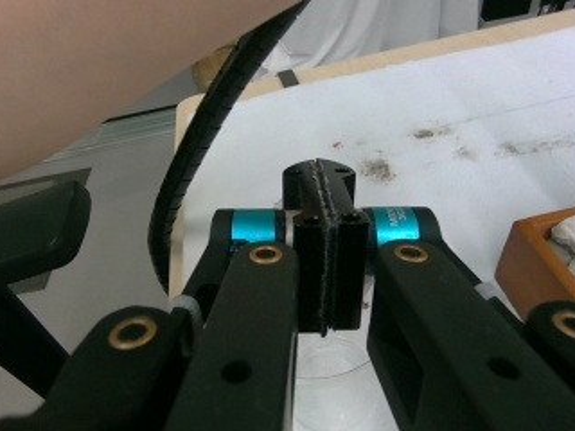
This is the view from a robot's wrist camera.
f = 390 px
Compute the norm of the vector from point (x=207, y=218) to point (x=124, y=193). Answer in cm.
I get 146.0cm.
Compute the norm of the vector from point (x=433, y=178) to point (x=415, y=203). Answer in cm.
I get 3.3cm.
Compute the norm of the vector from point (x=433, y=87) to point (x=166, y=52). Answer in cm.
I get 33.4cm.
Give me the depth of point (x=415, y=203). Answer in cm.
29.8cm from the camera.
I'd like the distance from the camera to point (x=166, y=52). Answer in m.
Close to 0.157m.
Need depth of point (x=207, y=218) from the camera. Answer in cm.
32.1cm.
